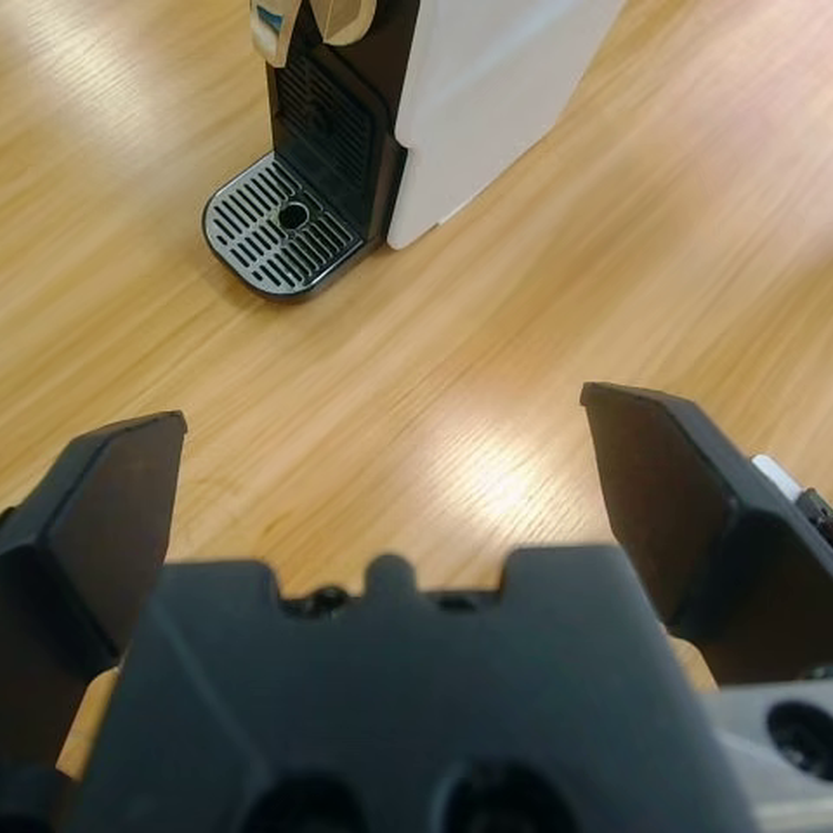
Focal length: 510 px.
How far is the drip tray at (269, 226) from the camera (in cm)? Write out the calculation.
Actual span ~ 8.3 cm
Edges: (229, 185), (323, 279)
Apparent span = sqrt((323 - 229)**2 + (279 - 185)**2) = 133 px
Depth = focal length * actual span / apparent span = 510 * 8.3 / 133 = 31.8 cm
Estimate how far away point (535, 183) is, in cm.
37.8
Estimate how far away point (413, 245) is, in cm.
35.4
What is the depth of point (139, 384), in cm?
30.9
